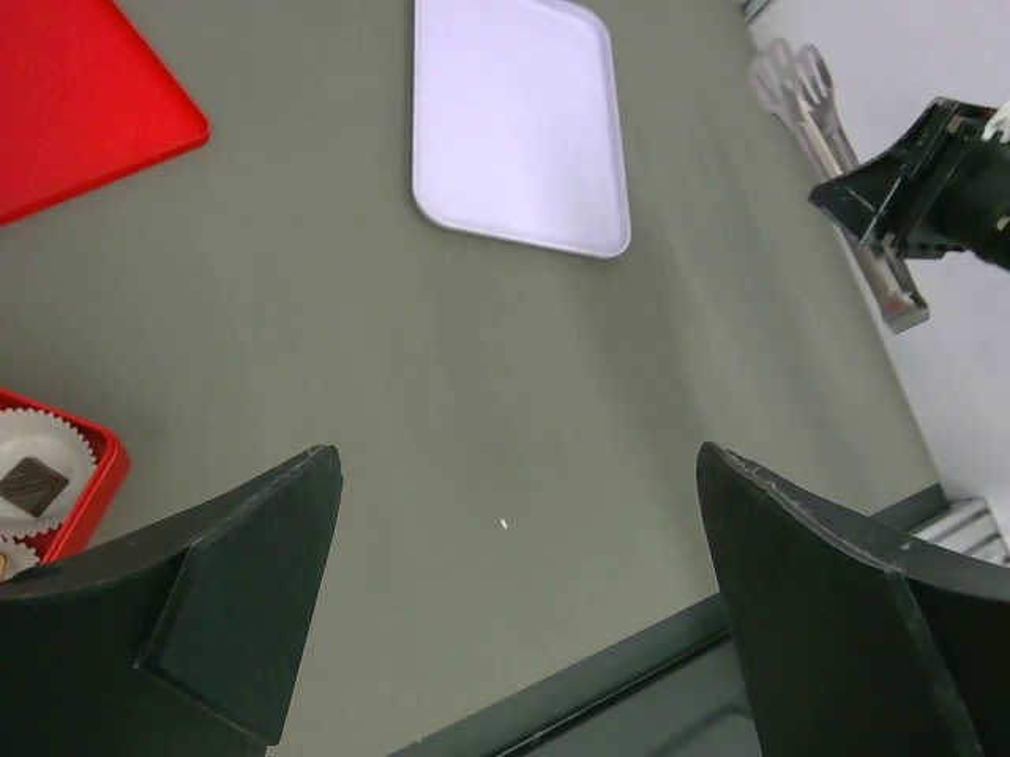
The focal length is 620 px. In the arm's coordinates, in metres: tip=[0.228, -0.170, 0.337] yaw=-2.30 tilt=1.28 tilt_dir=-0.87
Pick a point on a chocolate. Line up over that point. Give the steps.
Chocolate: pixel (33, 484)
Where the gripper would land: (322, 561)
Gap right in the image ≈ -0.169 m
Gap up in the image ≈ 0.034 m
Image right, in the arm's axes = (cos(yaw), sin(yaw)) = (cos(-2.30), sin(-2.30)) = (-0.666, -0.746)
Image up, in the arm's axes = (-sin(yaw), cos(yaw)) = (0.746, -0.666)
Move = gap right × image right + gap up × image up = -0.169 × (-0.666, -0.746) + 0.034 × (0.746, -0.666) = (0.138, 0.103) m
Target = tip + move = (0.228, -0.170) + (0.138, 0.103) = (0.366, -0.067) m
Distance to move = √(0.138² + 0.103²) = 0.172 m
Lined up before moving (within 0.02 m)? 0.172 ≥ 0.02, so no
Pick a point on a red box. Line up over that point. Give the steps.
Red box: pixel (60, 543)
Where the gripper would land: (322, 561)
Gap right in the image ≈ -0.142 m
Gap up in the image ≈ -0.001 m
Image right, in the arm's axes = (cos(yaw), sin(yaw)) = (cos(-2.30), sin(-2.30)) = (-0.666, -0.746)
Image up, in the arm's axes = (-sin(yaw), cos(yaw)) = (0.746, -0.666)
Move = gap right × image right + gap up × image up = -0.142 × (-0.666, -0.746) + (-0.001) × (0.746, -0.666) = (0.094, 0.107) m
Target = tip + move = (0.228, -0.170) + (0.094, 0.107) = (0.322, -0.063) m
Distance to move = √(0.094² + 0.107²) = 0.142 m
Lined up before moving (within 0.02 m)? 0.142 ≥ 0.02, so no
